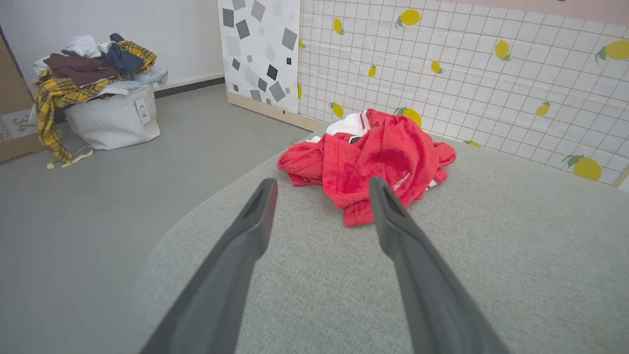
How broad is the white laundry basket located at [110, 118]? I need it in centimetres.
23.7 cm, roughly.

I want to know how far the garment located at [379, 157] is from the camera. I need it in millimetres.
285 mm from the camera.

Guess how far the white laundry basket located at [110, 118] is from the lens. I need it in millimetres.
It's roughly 1038 mm from the lens.

